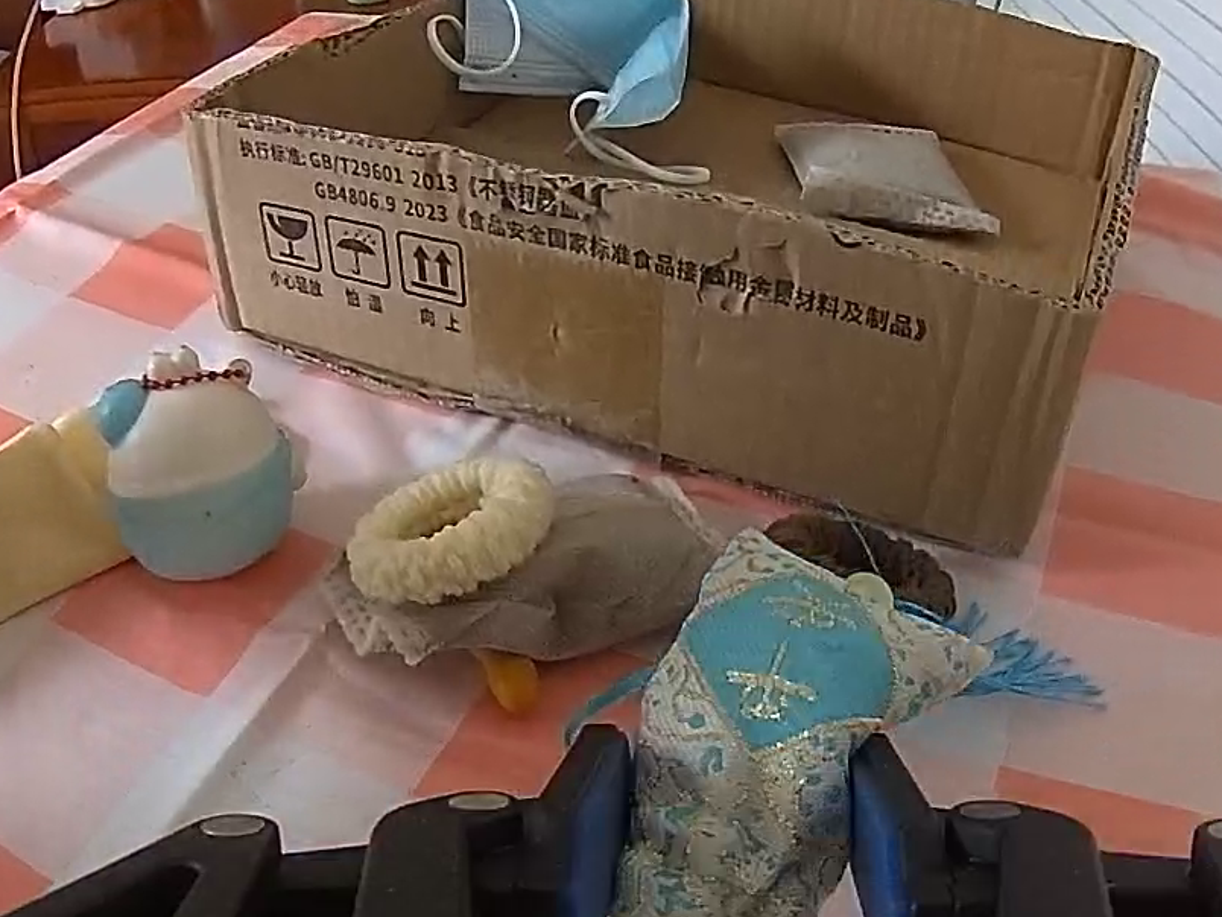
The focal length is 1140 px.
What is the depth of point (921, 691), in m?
0.147
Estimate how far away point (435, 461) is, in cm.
30.2
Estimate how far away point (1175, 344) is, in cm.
37.6
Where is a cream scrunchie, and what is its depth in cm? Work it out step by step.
Location: (450, 531)
Edges: (353, 581), (550, 482)
Span in pixels = sqrt((550 - 353)**2 + (581 - 482)**2) = 220 px
True span ~ 4.7 cm
Distance from the camera = focal length * true span / span in pixels = 1140 * 4.7 / 220 = 24.4 cm
